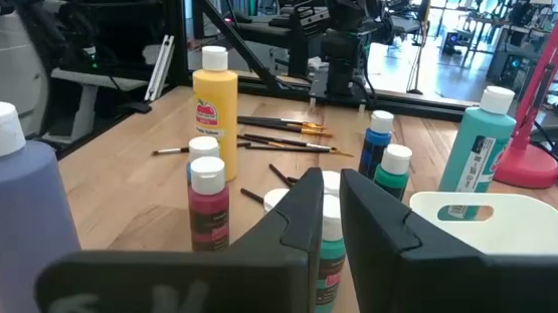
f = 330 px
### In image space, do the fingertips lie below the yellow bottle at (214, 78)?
Yes.

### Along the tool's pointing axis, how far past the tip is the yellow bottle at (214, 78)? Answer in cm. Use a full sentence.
The remaining forward travel before the fingers are even with the yellow bottle at (214, 78) is 25.7 centimeters.

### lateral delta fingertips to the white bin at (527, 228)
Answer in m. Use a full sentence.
Lining my fingers up with the white bin at (527, 228) takes a sideways move of 0.202 meters to the right.

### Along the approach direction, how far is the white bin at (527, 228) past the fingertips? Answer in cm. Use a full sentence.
The approach-axis offset between the TCP and the white bin at (527, 228) is 16.7 centimeters.

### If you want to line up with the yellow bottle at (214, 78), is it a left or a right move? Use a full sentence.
Aligning the TCP with the yellow bottle at (214, 78) requires a shift to the left.

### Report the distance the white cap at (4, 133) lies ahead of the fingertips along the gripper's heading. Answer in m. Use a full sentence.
The gripper's remaining advance to be level with the white cap at (4, 133) is 0.063 meters.

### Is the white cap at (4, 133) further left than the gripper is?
yes

